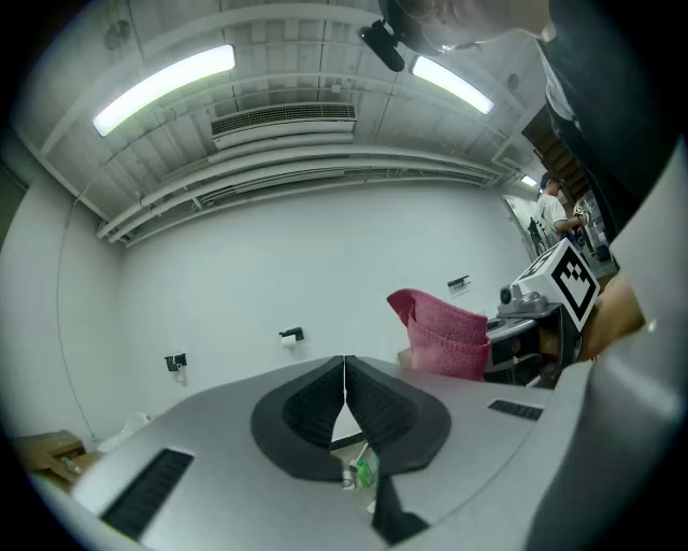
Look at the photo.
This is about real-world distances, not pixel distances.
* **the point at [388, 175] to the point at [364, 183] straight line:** 0.32 meters.
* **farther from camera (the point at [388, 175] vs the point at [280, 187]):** The point at [388, 175].
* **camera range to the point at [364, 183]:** 1.86 meters.
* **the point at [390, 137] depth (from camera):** 1.55 meters.
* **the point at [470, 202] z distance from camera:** 2.13 meters.
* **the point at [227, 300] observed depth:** 1.24 meters.
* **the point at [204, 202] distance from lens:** 1.37 meters.
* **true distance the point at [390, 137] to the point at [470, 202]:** 1.69 meters.
